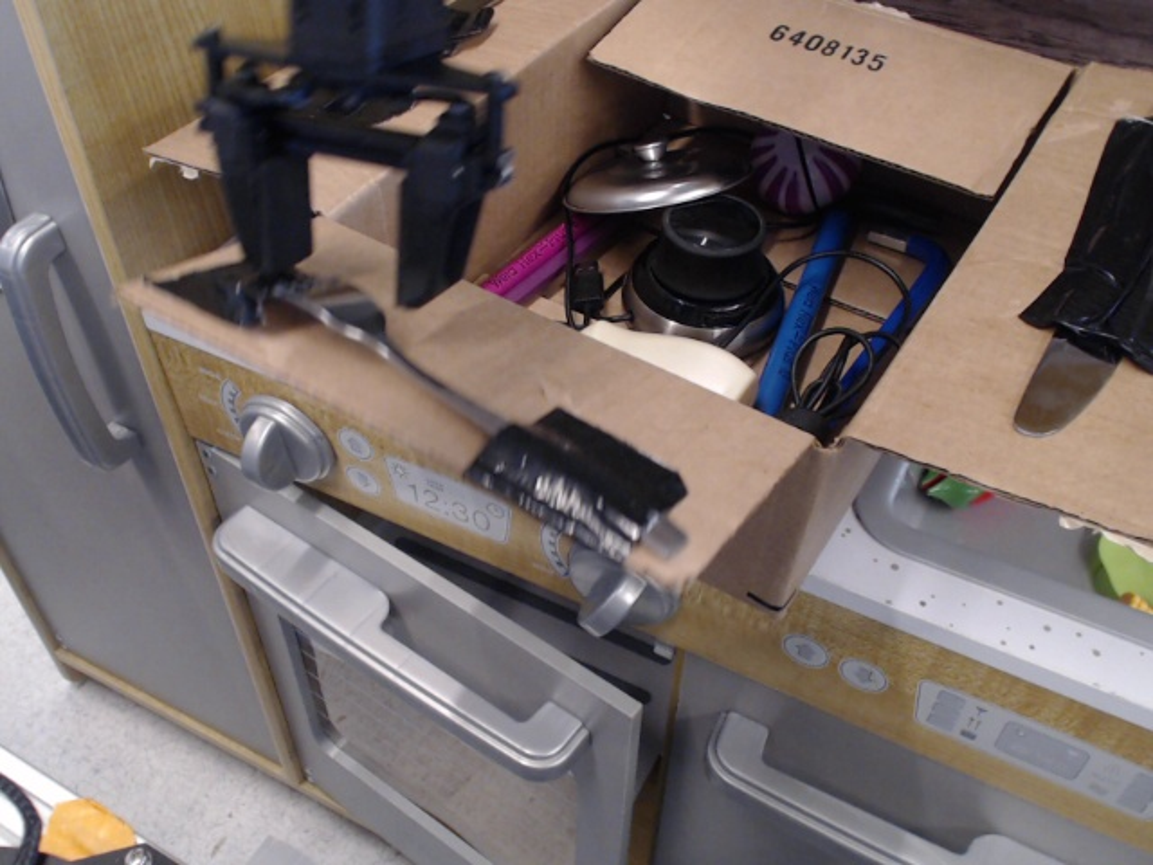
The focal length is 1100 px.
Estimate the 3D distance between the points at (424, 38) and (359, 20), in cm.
3.1
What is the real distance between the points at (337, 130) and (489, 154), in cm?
4.8
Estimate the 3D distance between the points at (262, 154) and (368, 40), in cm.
5.3
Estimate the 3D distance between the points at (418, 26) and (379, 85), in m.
0.028
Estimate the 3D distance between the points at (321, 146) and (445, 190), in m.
0.046
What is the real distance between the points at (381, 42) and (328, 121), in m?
0.034
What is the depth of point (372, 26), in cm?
29.8
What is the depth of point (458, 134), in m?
0.308
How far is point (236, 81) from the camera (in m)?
0.327
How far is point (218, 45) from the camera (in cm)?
32.1
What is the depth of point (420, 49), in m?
0.324
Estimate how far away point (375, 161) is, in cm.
32.1
